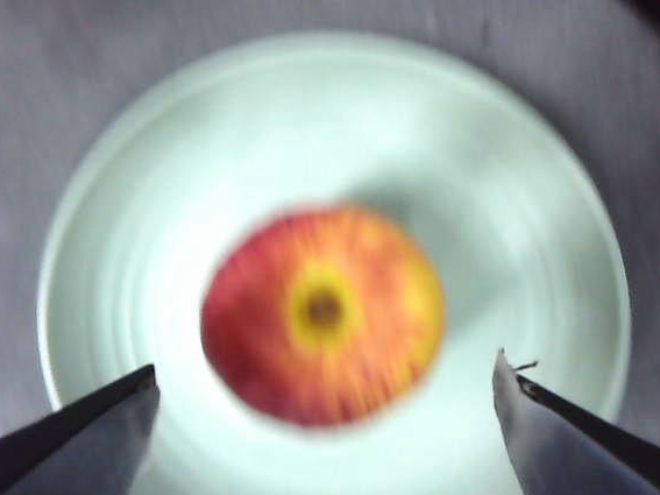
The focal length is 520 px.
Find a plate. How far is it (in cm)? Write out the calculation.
Position in the image: (157, 174)
Endpoints: (38, 295), (627, 295)
Apparent size = 627 - 38 = 589 px
Physical size: about 20.8 cm
Depth = focal length * physical size / apparent size = 520 * 20.8 / 589 = 18.4 cm
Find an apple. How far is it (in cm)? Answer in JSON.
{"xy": [321, 313], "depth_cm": 13.6}
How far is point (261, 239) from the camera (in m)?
0.136
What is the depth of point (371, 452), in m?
0.204
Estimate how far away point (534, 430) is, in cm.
11.2
